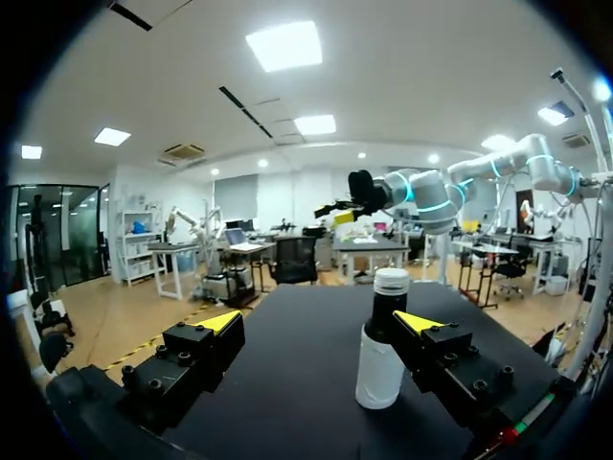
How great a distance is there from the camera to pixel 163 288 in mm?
2423

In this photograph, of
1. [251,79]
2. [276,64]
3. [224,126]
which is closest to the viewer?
[276,64]

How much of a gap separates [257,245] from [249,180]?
8.466 feet

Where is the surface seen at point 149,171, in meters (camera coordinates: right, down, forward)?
(-3.217, -1.286, 2.897)

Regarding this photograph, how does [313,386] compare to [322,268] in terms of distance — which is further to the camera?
[322,268]

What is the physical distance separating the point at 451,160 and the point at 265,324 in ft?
12.459

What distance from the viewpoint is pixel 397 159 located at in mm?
3221

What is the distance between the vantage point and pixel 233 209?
4434mm

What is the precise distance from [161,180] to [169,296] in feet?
8.020

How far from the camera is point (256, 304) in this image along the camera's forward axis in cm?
233.5

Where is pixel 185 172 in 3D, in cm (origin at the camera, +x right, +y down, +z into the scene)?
(-269.1, -135.5, 352.5)

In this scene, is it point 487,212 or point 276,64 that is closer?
point 276,64

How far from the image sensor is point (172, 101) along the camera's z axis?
1.373m

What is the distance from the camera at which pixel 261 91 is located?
1578mm

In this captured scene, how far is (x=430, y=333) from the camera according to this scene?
6.8 cm

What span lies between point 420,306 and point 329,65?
5.801 feet

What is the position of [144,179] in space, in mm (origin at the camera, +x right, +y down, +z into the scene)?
(-3244, -1087, 2788)

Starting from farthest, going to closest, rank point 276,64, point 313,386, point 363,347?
point 276,64 > point 313,386 > point 363,347

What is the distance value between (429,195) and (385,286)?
0.365m

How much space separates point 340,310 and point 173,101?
2.372 m

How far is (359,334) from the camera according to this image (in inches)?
16.75

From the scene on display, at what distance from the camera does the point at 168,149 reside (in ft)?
8.257

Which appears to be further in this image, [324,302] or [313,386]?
[324,302]
